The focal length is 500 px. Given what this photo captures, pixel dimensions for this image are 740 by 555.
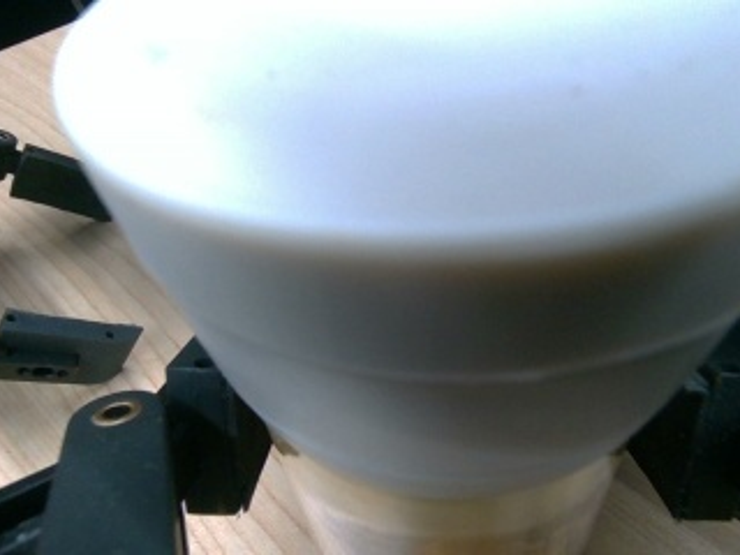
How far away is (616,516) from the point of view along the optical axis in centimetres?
10.0

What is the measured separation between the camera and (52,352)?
5.13 inches

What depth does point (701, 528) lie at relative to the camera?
0.094 metres

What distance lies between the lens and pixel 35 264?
0.602 ft

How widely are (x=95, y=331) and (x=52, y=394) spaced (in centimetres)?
2.9

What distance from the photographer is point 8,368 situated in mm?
125

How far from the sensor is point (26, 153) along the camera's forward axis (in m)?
0.178

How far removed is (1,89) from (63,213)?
0.126m

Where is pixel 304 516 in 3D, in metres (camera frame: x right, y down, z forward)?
(-0.015, 0.054, 0.112)

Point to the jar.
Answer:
(463, 220)

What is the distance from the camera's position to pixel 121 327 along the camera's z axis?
0.460ft

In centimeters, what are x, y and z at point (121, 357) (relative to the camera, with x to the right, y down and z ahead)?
(-6.6, 2.1, 13.7)

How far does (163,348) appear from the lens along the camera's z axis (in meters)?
0.152
